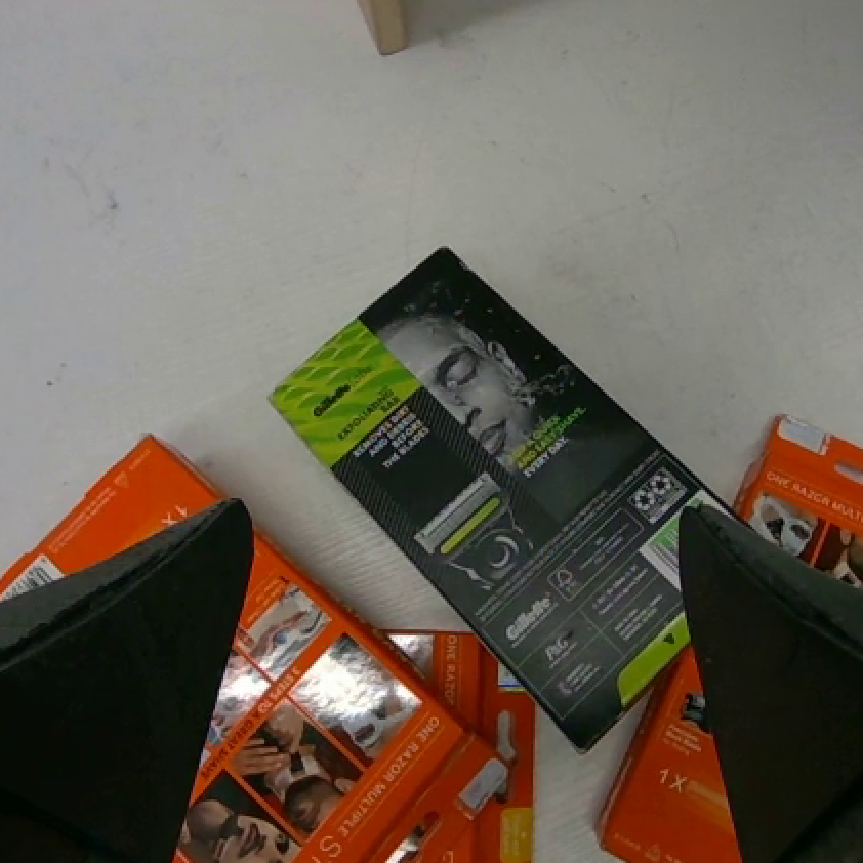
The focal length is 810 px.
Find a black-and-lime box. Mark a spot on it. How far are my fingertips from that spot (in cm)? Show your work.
Where the fingertips would meet: at (466, 518), depth ≈ 14.9 cm
Black-and-lime box: at (519, 486), depth ≈ 29.6 cm
Ahead = object depth - fingertip depth = 29.6 - 14.9 = 14.7 cm
Right of the fingertips ≈ 1.4 cm
Down from the fingertips ≈ 0.5 cm
Straight-line distance = √(ahead² + right² + down²) = √(14.7² + 1.4² + 0.5²) = 14.8 cm
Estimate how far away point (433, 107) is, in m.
0.412
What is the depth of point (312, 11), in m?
0.427
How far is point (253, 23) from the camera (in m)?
0.426
